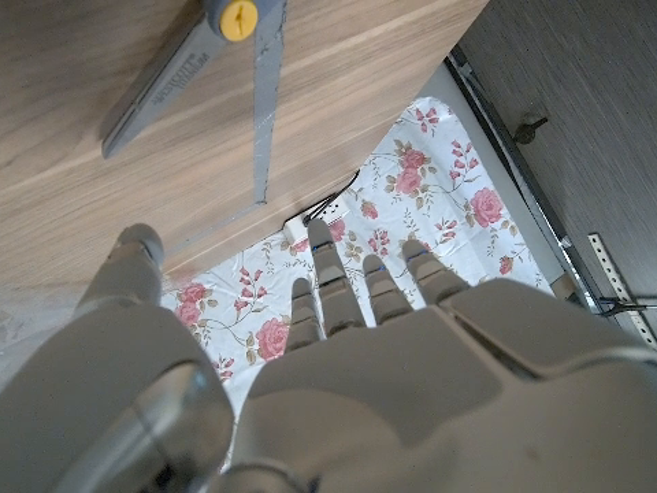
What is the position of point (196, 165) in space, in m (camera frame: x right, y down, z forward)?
(-0.105, -0.059, 0.231)

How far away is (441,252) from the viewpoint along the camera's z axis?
29.34 inches

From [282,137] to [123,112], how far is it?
148mm

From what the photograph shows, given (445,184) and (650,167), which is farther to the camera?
(650,167)

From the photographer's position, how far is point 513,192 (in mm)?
1634

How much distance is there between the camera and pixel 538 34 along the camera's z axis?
1.262m

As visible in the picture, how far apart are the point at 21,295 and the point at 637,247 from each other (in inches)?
74.52

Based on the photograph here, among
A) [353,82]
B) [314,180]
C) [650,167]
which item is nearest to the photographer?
[353,82]

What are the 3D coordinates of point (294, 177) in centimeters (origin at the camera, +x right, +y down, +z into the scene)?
(-4.7, -8.5, 40.6)

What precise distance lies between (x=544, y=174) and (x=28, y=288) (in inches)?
72.46

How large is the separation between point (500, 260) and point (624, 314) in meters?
1.256

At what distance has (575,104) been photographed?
1289 millimetres

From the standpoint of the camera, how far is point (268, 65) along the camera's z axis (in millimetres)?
181

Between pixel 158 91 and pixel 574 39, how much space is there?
1.530m

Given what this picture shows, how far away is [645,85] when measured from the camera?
1.110 metres

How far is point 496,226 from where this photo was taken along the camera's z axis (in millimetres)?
756

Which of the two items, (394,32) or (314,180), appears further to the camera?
(314,180)

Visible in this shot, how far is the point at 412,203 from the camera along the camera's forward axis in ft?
2.427

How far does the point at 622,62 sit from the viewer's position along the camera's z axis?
1.123 metres

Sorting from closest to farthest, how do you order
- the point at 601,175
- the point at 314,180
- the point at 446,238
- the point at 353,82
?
the point at 353,82 → the point at 314,180 → the point at 446,238 → the point at 601,175

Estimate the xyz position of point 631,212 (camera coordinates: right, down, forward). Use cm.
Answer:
(118.0, -11.9, 133.0)

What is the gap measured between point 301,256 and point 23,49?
0.603 meters

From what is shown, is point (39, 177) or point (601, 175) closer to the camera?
point (39, 177)
